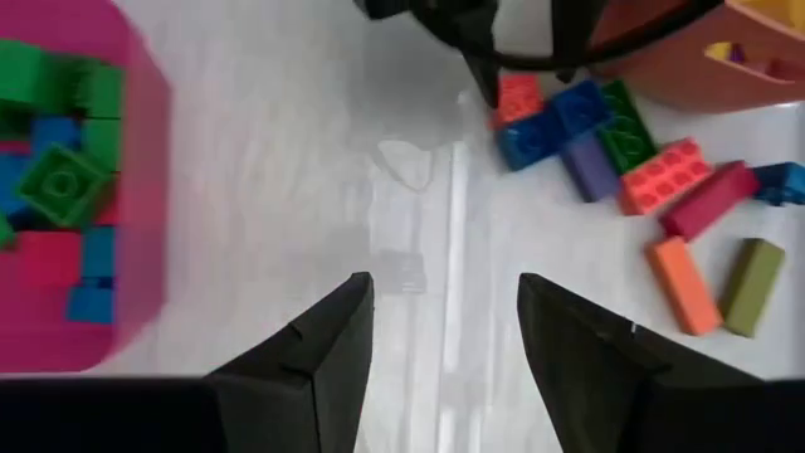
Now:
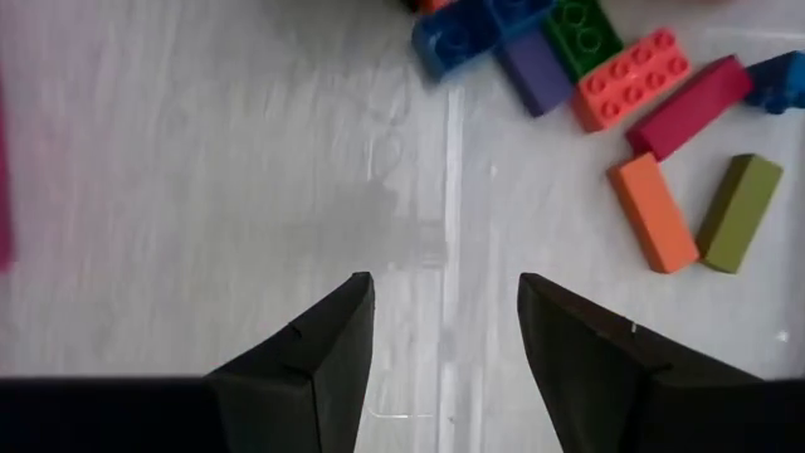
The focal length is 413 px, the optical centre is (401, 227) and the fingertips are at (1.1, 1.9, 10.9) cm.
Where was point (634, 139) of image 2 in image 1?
[666, 223]
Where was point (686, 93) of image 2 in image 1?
[706, 189]
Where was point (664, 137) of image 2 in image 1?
[690, 223]
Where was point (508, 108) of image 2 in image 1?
[568, 195]
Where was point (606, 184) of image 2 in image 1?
[644, 259]
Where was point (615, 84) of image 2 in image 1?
[651, 180]
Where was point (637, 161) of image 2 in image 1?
[668, 241]
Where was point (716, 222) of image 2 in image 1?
[733, 293]
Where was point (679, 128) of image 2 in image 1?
[701, 216]
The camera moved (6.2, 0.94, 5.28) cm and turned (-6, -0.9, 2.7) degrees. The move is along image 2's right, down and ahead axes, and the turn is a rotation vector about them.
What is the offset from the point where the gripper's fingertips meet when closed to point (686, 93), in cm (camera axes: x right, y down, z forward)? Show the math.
Same point in image 1: (706, 189)
Lens distortion: small
With the camera's turn undone = (706, 189) rotated by (6, 0.9, -2.7) degrees = (718, 129)
Disparity in y = 129 - 93 = 36 px
Pixels from centre = 129 - 227 = -98 px
Depth = (focal length · move down - pixels from centre · move ahead) / disparity = (413 · 0.94 - (-98) · 5.28) / 36 = (388.22 - (-517.44)) / 36 = 905.66 / 36 = 25.2 cm
Right of the camera ≈ 17.7 cm
Down from the camera ≈ -8.2 cm
Offset = (right, down, depth) - fingertips = (17.7, -8.2, 25.2) - (1.1, 1.9, 10.9) = (16.6, -10.1, 14.3) cm
Would the fingertips close on that exact spot? no
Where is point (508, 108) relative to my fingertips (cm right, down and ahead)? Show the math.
Same point in image 1: (568, 195)
Lens distortion: small
With the camera's turn undone = (568, 195) rotated by (6, 0.9, -2.7) degrees = (575, 142)
Disparity in x = 575 - 508 = 67 px
Pixels from centre = 575 - 401 = 174 px
Depth = (focal length · move right - pixels from centre · move ahead) / disparity = (413 · 6.2 - 174 · 5.28) / 67 = (2560.6 - 918.72) / 67 = 1641.88 / 67 = 24.5 cm
Right of the camera = (x - centre x) · depth / focal length = (508 - 401) · 24.5 / 413 = 6.3 cm
Down from the camera = (y - centre y) · depth / focal length = (108 - 227) · 24.5 / 413 = -7.1 cm
Offset = (right, down, depth) - fingertips = (6.3, -7.1, 24.5) - (1.1, 1.9, 10.9) = (5.2, -9.0, 13.6) cm
Would the fingertips close on that exact spot? no
